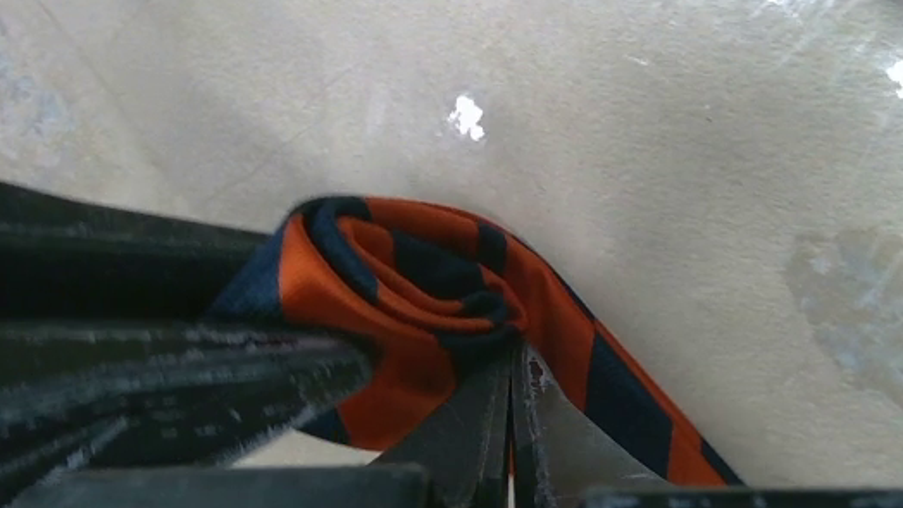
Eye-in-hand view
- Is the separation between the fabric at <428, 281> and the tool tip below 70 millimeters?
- Yes.
